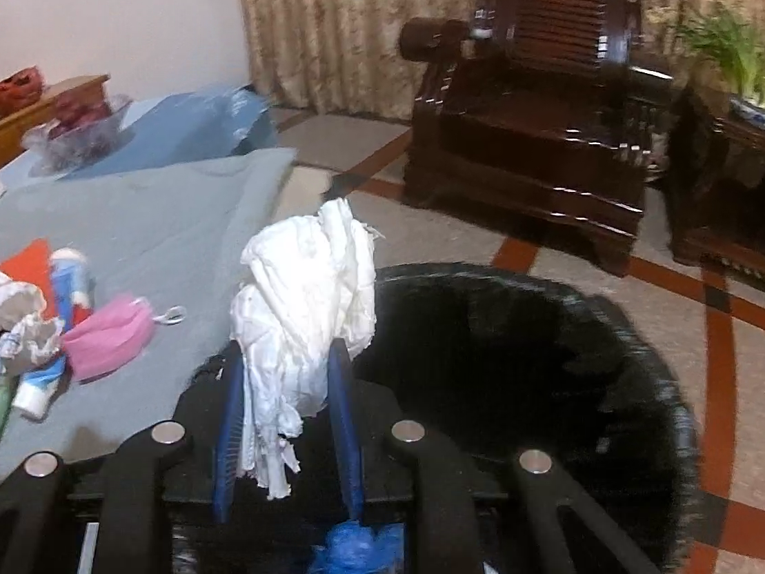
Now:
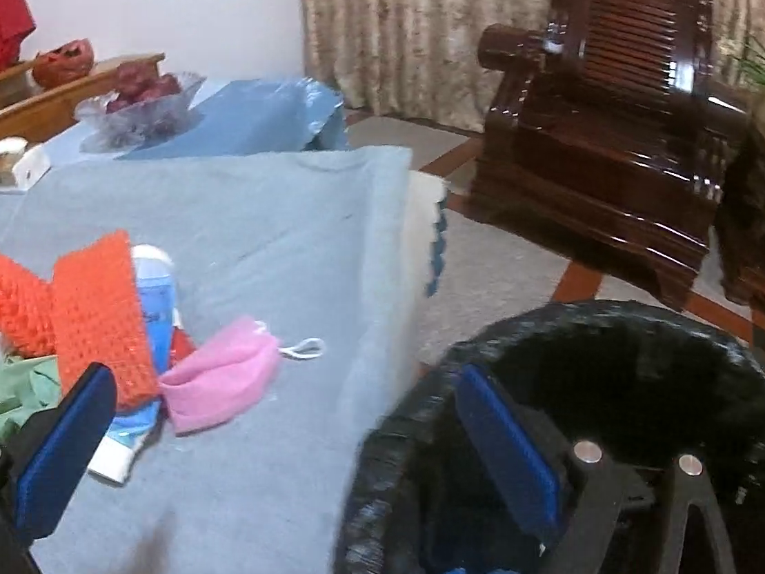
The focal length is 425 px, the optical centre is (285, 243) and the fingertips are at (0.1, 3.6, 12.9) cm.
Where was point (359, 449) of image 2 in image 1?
[190, 381]
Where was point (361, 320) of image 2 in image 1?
[213, 292]
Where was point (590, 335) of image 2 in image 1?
[412, 295]
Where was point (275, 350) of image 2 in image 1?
[148, 317]
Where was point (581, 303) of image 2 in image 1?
[414, 266]
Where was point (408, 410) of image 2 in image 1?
[225, 352]
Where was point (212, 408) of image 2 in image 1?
[98, 359]
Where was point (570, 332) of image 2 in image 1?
[393, 293]
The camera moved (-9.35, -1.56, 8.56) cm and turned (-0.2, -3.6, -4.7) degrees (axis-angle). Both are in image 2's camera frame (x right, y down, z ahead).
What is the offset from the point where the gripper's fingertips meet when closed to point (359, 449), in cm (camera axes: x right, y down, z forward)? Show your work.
In image 1: (190, 381)
Lens distortion: too large to triangulate
Estimated depth ≈ 19.9 cm
Right of the camera ≈ 3.8 cm
Down from the camera ≈ 10.7 cm
From the fingertips = (right, down, depth) − fingertips = (3.8, 10.7, 19.9) − (0.1, 3.6, 12.9) = (3.7, 7.1, 7.0) cm
Between the fingers? no
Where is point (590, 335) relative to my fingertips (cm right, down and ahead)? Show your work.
In image 1: (412, 295)
Lens distortion: too large to triangulate
Estimated depth ≈ 23.1 cm
Right of the camera ≈ 20.8 cm
Down from the camera ≈ 6.3 cm
From the fingertips = (right, down, depth) − fingertips = (20.8, 6.3, 23.1) − (0.1, 3.6, 12.9) = (20.7, 2.7, 10.2) cm
Between the fingers? no
